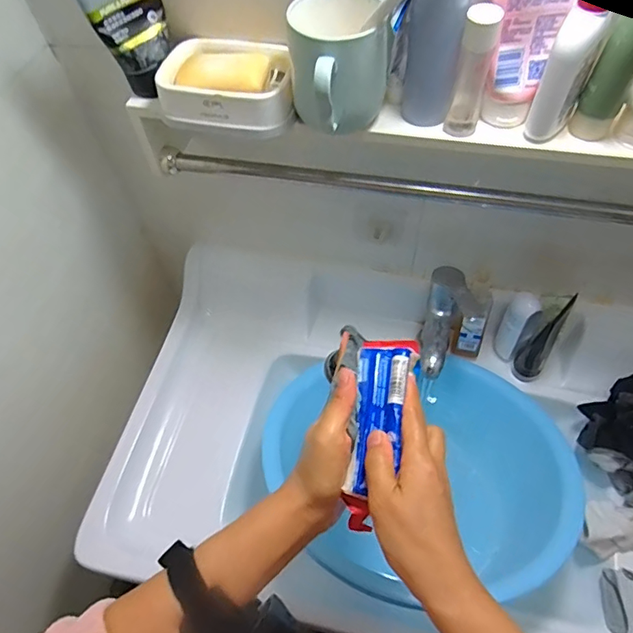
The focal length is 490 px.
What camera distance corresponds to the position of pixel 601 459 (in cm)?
61.0

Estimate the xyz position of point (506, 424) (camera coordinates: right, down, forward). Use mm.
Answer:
(252, 144, 641)

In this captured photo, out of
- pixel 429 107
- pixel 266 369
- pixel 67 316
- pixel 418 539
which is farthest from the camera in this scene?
pixel 266 369

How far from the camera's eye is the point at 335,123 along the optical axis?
16.28 inches

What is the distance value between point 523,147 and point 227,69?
27.2 centimetres

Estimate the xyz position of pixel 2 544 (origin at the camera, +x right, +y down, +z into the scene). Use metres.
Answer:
(-0.404, 0.294, 0.616)

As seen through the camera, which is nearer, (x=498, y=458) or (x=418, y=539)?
(x=418, y=539)

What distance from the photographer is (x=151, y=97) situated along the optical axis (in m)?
0.478

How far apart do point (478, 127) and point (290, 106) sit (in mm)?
168

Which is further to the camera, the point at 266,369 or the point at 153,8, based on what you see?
the point at 266,369

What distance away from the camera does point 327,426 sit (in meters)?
0.349

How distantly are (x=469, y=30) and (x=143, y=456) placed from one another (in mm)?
610

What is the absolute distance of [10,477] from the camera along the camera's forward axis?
24.28 inches

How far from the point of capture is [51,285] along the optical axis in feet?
2.022

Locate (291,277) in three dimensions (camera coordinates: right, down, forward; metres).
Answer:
(-0.039, -0.061, 0.761)

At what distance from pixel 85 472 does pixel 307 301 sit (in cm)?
43.1

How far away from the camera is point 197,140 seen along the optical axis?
0.618 metres

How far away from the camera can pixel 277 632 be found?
1.159 ft

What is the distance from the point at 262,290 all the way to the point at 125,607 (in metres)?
0.504

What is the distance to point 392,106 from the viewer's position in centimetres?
46.1

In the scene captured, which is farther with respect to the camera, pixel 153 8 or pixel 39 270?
pixel 39 270

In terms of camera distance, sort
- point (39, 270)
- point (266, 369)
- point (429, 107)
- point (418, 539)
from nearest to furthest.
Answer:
point (418, 539)
point (429, 107)
point (39, 270)
point (266, 369)

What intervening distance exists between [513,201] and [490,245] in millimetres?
171
